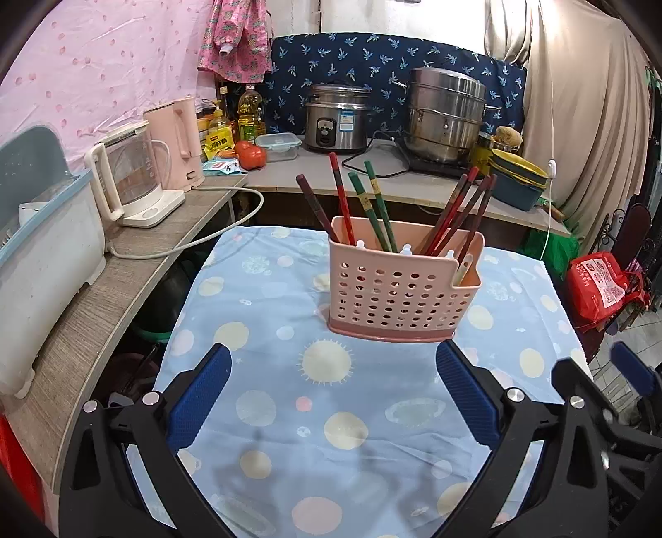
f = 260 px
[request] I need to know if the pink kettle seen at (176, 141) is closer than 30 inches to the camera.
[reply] yes
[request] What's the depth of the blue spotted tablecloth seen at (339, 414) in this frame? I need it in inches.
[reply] roughly 10.0 inches
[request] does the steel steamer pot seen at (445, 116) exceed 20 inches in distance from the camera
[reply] yes
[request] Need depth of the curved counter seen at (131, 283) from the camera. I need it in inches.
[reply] roughly 12.2 inches
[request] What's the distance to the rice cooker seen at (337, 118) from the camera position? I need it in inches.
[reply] roughly 29.8 inches
